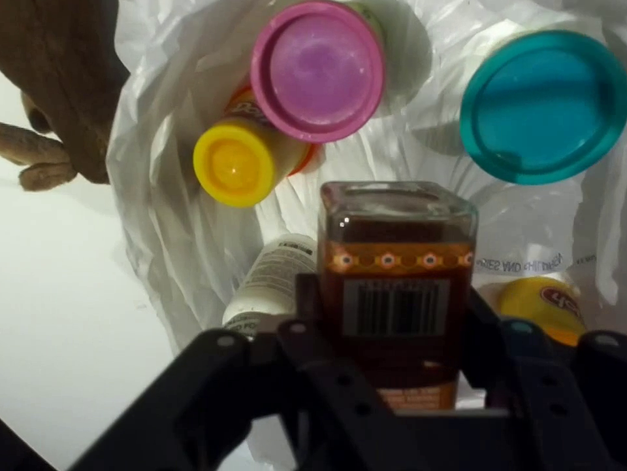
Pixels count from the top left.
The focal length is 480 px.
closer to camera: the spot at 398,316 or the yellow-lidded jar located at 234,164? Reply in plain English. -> From the camera's viewpoint, the closer of the spot at 398,316 and the yellow-lidded jar located at 234,164 is the spot at 398,316.
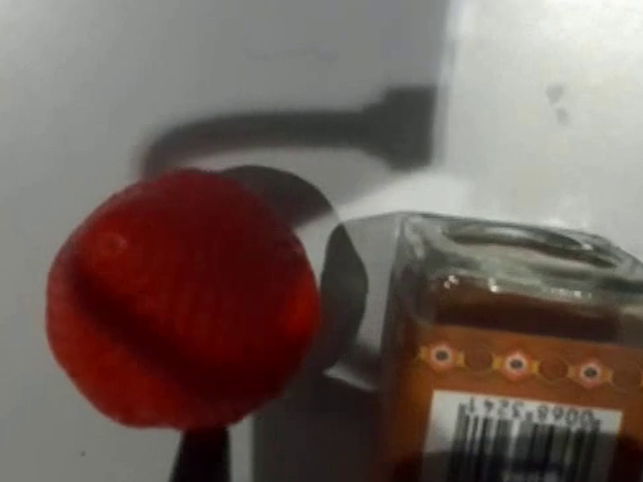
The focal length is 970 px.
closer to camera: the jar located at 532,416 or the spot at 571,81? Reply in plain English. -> From the camera's viewpoint, the closer of the jar located at 532,416 and the spot at 571,81 is the jar located at 532,416.
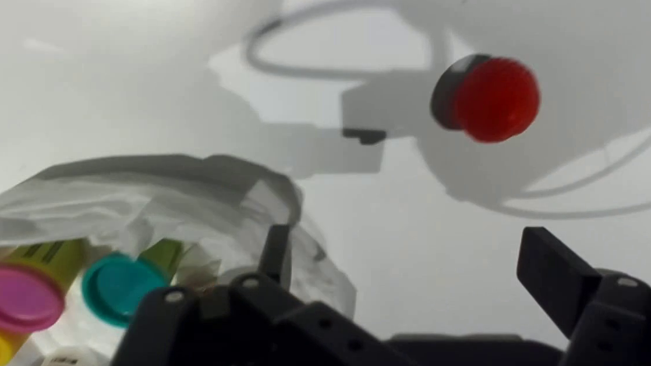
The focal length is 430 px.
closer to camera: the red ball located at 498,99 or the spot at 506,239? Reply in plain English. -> From the camera's viewpoint, the closer of the red ball located at 498,99 and the spot at 506,239 is the red ball located at 498,99.
